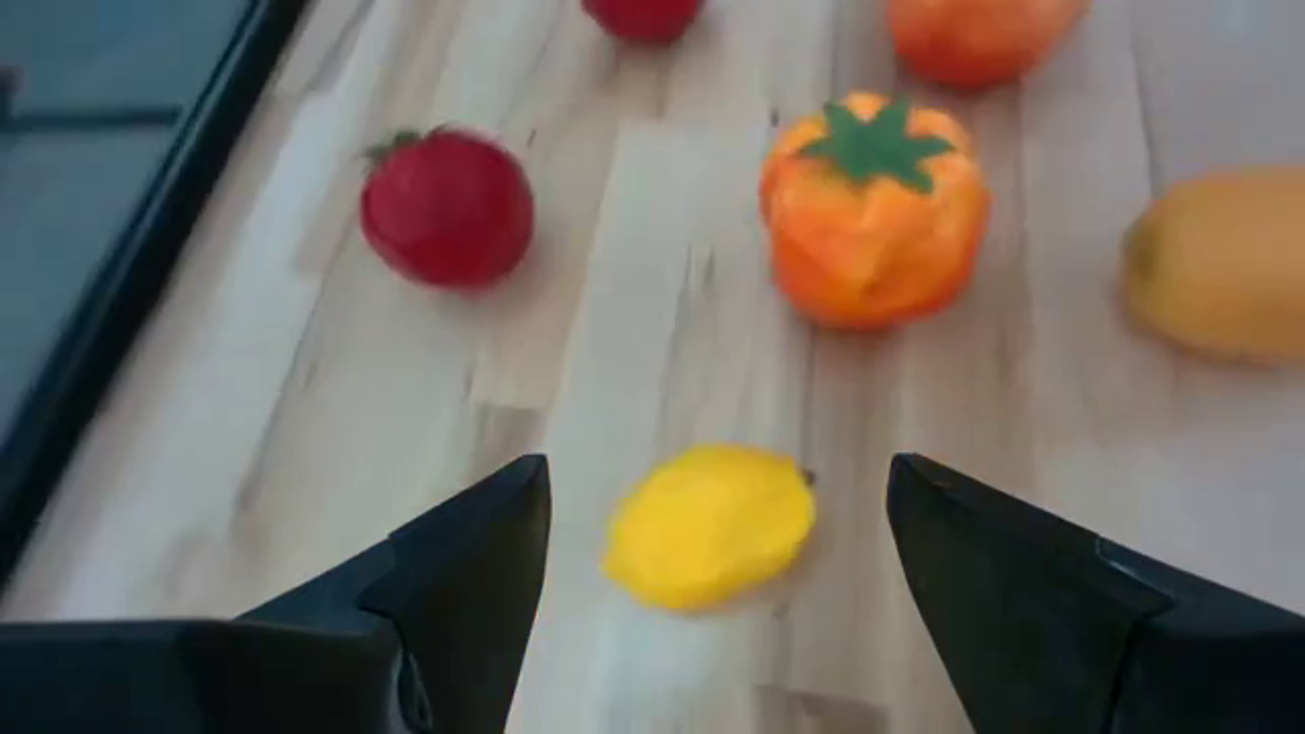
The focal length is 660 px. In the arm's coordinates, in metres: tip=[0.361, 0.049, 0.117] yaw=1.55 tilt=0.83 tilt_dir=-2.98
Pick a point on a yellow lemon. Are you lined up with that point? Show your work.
Yellow lemon: at (708, 531)
Going straight down, the gripper lands at: (759, 582)
Error right in the image ≈ -0.012 m
Error up in the image ≈ 0.013 m
Image right, in the arm's axes = (cos(yaw), sin(yaw)) = (cos(1.55), sin(1.55)) = (0.021, 1.000)
Image up, in the arm's axes = (-sin(yaw), cos(yaw)) = (-1.000, 0.021)
Move = error right * image right + error up * image up = -0.012 * (0.021, 1.000) + 0.013 * (-1.000, 0.021) = (-0.013, -0.012) m
Goal = tip + move = (0.361, 0.049) + (-0.013, -0.012) = (0.348, 0.037) m
Length of the move = sqrt((-0.013)^2 + (-0.012)^2) = 0.018 m
Lined up (within 0.02 m)? 0.018 < 0.02, so yes
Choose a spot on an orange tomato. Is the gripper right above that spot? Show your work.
Orange tomato: at (877, 196)
Going straight down, the gripper lands at: (759, 582)
Error right in the image ≈ 0.047 m
Error up in the image ≈ 0.106 m
Image right, in the arm's axes = (cos(yaw), sin(yaw)) = (cos(1.55), sin(1.55)) = (0.021, 1.000)
Image up, in the arm's axes = (-sin(yaw), cos(yaw)) = (-1.000, 0.021)
Move = error right * image right + error up * image up = 0.047 * (0.021, 1.000) + 0.106 * (-1.000, 0.021) = (-0.105, 0.049) m
Goal = tip + move = (0.361, 0.049) + (-0.105, 0.049) = (0.256, 0.098) m
Length of the move = sqrt((-0.105)^2 + 0.049^2) = 0.116 m
Lined up (within 0.02 m)? 0.116 >= 0.02, so no
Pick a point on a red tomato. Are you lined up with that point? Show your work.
Red tomato: at (445, 192)
Going straight down, the gripper lands at: (759, 582)
Error right in the image ≈ -0.102 m
Error up in the image ≈ 0.136 m
Image right, in the arm's axes = (cos(yaw), sin(yaw)) = (cos(1.55), sin(1.55)) = (0.021, 1.000)
Image up, in the arm's axes = (-sin(yaw), cos(yaw)) = (-1.000, 0.021)
Move = error right * image right + error up * image up = -0.102 * (0.021, 1.000) + 0.136 * (-1.000, 0.021) = (-0.138, -0.099) m
Goal = tip + move = (0.361, 0.049) + (-0.138, -0.099) = (0.223, -0.050) m
Length of the move = sqrt((-0.138)^2 + (-0.099)^2) = 0.170 m
Lined up (within 0.02 m)? 0.170 >= 0.02, so no
